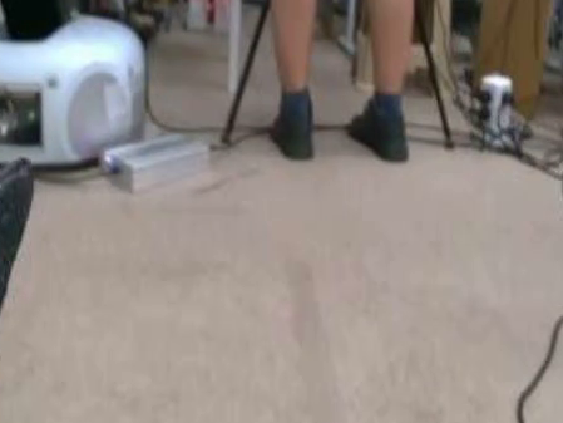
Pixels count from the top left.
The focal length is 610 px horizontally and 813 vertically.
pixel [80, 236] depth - 107.3 cm
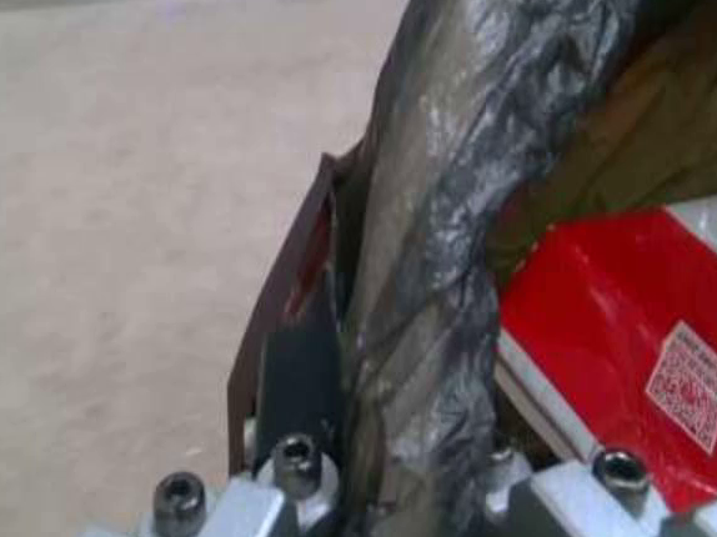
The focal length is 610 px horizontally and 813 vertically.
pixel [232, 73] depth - 93.3 cm
